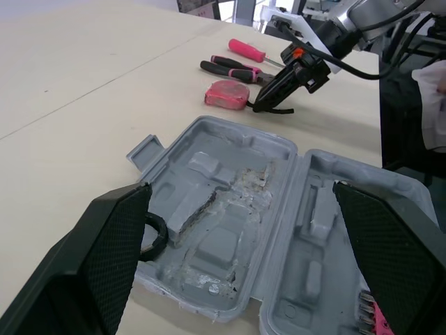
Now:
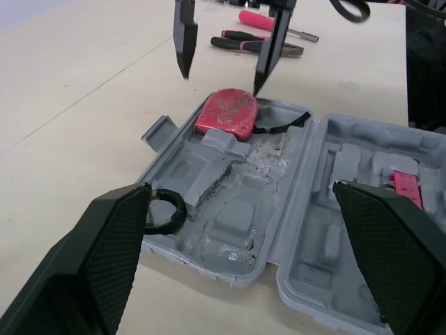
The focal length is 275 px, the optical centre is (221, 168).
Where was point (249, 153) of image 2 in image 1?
[234, 181]
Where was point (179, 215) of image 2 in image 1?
[161, 241]
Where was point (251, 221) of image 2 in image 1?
[234, 252]
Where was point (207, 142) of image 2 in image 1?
[193, 166]
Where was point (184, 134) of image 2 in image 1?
[170, 155]
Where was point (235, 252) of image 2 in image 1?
[216, 284]
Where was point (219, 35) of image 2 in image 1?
[209, 59]
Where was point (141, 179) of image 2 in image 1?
hidden
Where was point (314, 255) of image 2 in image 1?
[296, 292]
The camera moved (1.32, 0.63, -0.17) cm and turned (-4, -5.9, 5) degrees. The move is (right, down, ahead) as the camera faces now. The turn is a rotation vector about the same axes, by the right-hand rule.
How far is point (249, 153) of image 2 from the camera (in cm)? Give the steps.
Match in image 1: (234, 181)
Lens distortion: small
With the camera's turn undone = (234, 181) rotated by (4, 5.9, -5) degrees = (263, 159)
Shift in x = 263 - 249 = 14 px
Pixels from centre = 263 - 221 = 42 px
Depth = (focal length * move right - pixels from centre * move ahead) / shift = (275 * 1.32 - 42 * (-0.17)) / 14 = (363 - (-7.14)) / 14 = 370.14 / 14 = 26.4 cm
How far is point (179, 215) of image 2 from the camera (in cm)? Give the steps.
Match in image 1: (161, 241)
Lens distortion: small
With the camera's turn undone = (161, 241) rotated by (4, 5.9, -5) degrees = (196, 223)
Shift in x = 196 - 179 = 17 px
Pixels from centre = 196 - 221 = -25 px
Depth = (focal length * move right - pixels from centre * move ahead) / shift = (275 * 1.32 - (-25) * (-0.17)) / 17 = (363 - 4.25) / 17 = 358.75 / 17 = 21.1 cm
